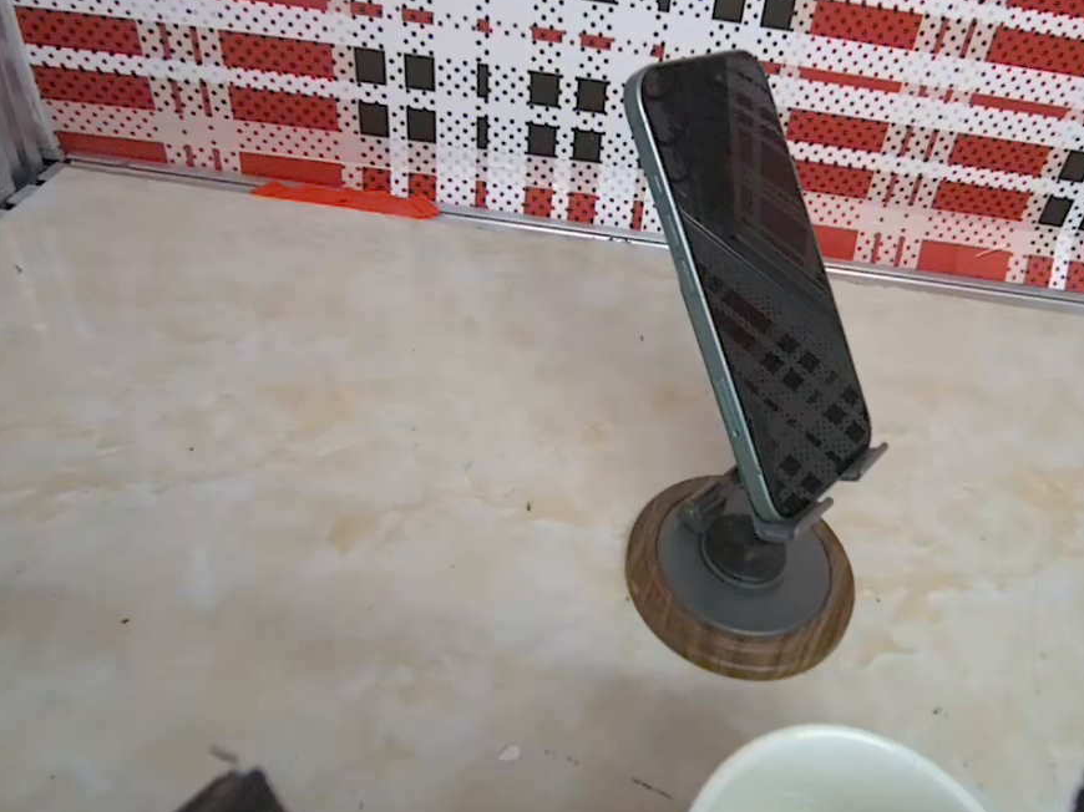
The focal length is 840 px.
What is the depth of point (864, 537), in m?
0.374
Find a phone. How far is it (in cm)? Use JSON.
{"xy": [699, 105], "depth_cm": 27.6}
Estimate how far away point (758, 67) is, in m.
0.301
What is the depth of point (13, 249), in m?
0.442
